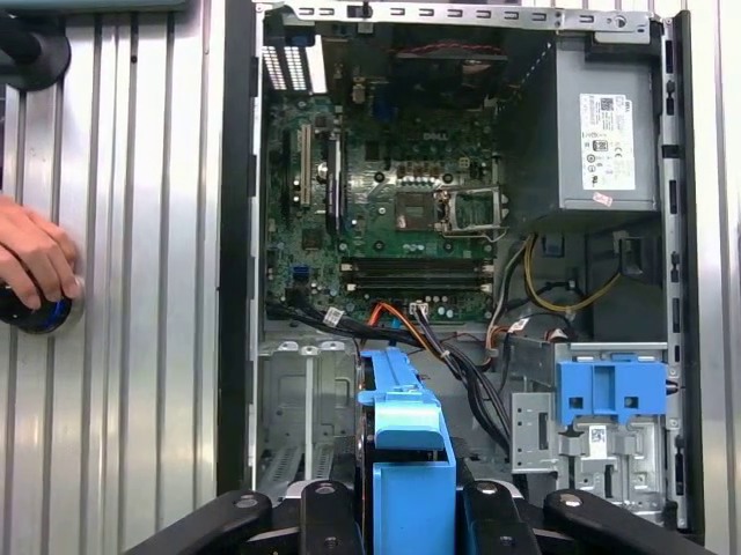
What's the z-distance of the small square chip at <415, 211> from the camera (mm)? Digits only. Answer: 495
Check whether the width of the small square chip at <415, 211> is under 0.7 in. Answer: No.
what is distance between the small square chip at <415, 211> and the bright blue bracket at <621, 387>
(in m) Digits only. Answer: 0.259
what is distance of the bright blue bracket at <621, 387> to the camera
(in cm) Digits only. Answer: 34.0
